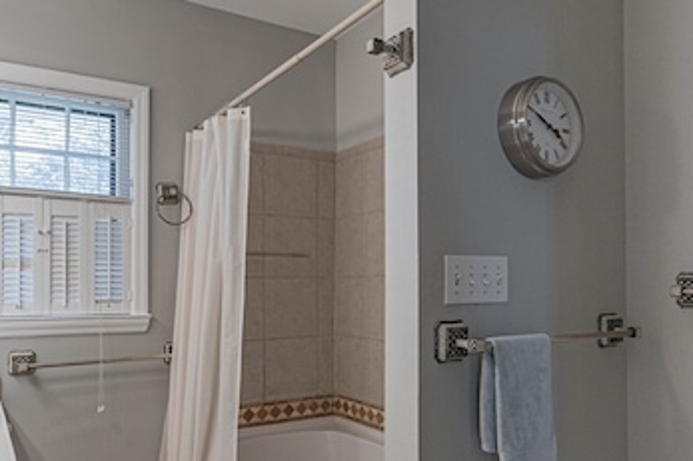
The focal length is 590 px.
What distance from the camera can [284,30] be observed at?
3.07 meters

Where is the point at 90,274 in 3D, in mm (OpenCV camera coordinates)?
(-1077, 189, 2478)

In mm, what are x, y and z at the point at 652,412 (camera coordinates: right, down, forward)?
(876, 524, 1683)

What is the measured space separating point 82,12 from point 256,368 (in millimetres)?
1734

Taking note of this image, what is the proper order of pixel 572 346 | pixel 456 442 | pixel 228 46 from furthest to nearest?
pixel 228 46
pixel 572 346
pixel 456 442

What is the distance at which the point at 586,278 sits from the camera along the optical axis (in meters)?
1.66

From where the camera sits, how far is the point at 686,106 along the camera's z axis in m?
1.66

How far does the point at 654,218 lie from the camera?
1708 mm

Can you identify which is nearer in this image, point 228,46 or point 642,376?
point 642,376

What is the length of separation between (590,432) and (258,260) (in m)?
1.70

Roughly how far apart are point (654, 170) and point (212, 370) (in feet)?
5.53

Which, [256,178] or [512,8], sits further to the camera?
[256,178]

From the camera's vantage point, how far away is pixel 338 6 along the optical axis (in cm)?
288

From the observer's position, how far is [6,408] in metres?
2.27

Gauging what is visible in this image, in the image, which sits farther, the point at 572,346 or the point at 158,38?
the point at 158,38

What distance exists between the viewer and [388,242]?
1.39 meters

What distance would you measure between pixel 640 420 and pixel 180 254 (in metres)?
1.90

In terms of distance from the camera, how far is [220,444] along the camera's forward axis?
7.25 feet

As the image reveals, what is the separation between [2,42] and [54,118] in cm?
33

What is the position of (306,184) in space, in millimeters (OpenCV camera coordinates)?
(-206, -228, 3051)

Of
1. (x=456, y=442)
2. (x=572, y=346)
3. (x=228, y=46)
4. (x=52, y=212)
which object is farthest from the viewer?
(x=228, y=46)

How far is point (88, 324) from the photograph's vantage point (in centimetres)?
244

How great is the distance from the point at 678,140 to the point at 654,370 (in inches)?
25.5
